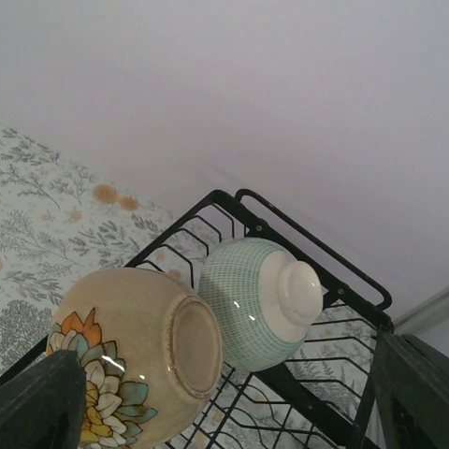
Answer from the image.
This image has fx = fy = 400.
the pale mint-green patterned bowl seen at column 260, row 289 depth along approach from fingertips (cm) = 17.3
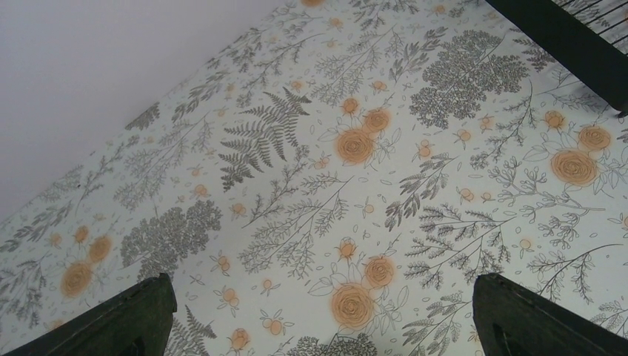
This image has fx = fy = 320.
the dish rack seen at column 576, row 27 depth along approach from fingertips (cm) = 26.7
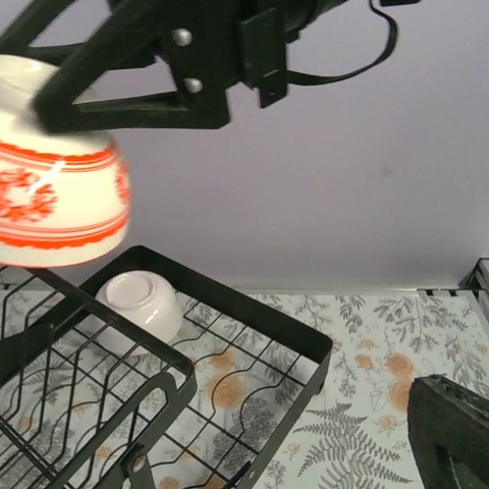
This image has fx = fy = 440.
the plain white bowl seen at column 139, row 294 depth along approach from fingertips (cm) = 36.2
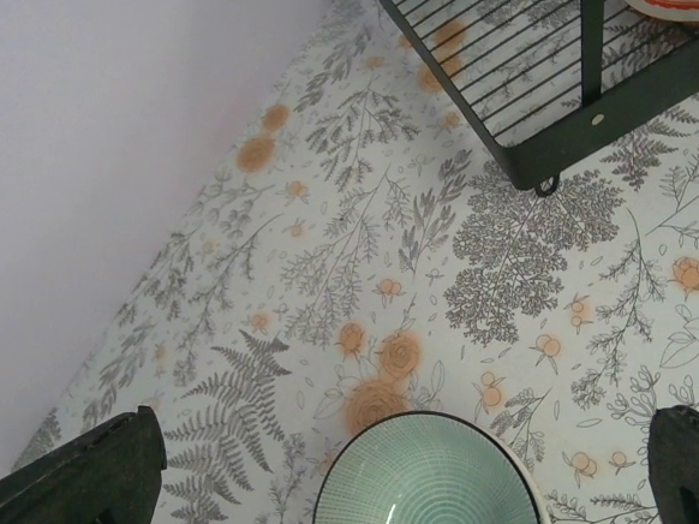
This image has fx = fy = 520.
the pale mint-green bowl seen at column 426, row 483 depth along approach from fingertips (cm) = 12.8
